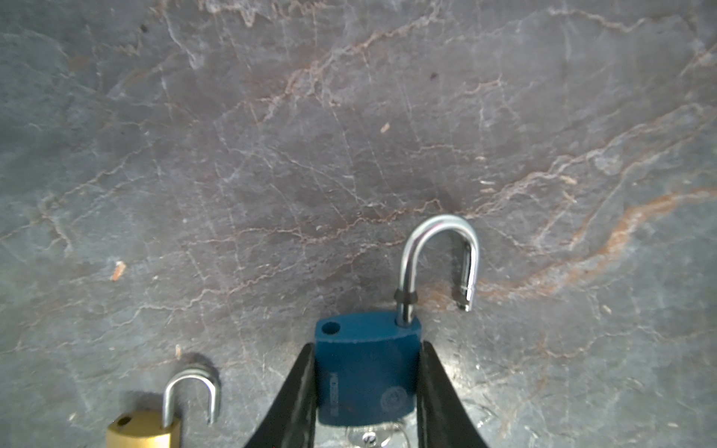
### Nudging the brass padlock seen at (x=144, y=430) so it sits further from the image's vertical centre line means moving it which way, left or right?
left

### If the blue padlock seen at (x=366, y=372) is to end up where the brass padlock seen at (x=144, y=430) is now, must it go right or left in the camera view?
left

